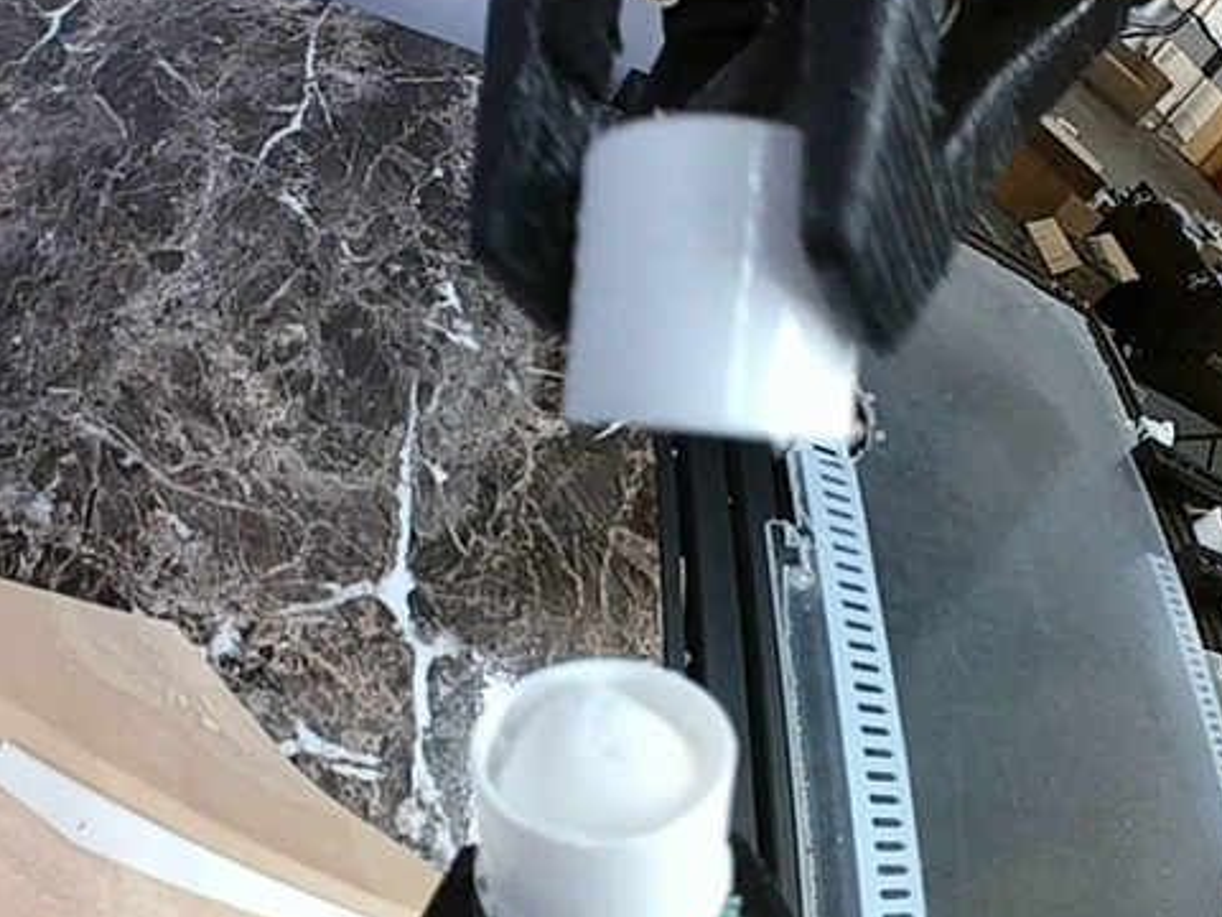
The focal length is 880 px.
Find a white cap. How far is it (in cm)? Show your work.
Location: (709, 284)
Endpoints: (708, 434), (732, 116)
Apparent size = √((732 − 708)² + (434 − 116)²) = 319 px
True size ≈ 2.2 cm
Depth = focal length × true size ÷ apparent size = 880 × 2.2 ÷ 319 = 6.1 cm
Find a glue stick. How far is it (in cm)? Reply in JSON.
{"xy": [602, 798], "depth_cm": 6.0}
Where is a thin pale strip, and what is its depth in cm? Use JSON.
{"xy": [148, 844], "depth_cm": 21.3}
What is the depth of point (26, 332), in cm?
29.6
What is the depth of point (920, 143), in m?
0.06
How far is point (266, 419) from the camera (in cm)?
32.7
